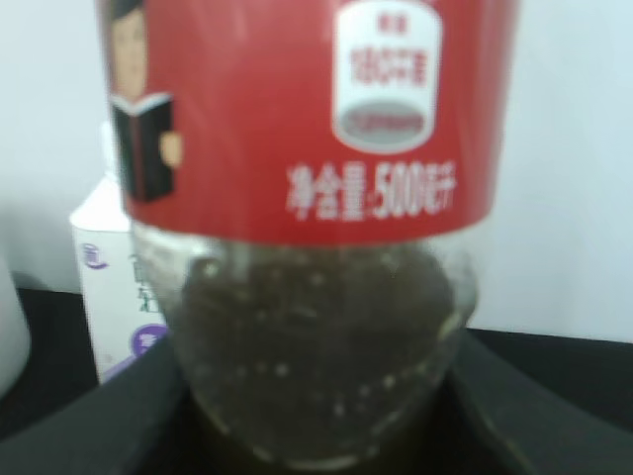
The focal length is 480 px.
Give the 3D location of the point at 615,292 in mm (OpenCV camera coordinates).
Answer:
(193, 47, 318)

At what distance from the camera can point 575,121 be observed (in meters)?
0.277

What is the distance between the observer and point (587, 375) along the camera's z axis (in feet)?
0.880

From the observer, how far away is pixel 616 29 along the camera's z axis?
0.830 feet

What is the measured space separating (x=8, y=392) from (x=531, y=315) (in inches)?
12.67

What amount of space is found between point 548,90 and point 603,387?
0.163 m

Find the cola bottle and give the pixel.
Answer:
(308,148)

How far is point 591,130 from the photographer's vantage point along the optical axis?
0.278 metres

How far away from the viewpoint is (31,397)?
26.6 centimetres

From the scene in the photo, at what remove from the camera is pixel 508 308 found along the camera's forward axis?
1.084ft

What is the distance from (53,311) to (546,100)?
1.121 ft

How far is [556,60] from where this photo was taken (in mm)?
263

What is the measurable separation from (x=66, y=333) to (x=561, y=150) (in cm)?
32.5

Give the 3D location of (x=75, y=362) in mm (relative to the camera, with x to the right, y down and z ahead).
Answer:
(-144, 85, 289)

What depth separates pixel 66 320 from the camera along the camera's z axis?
327mm
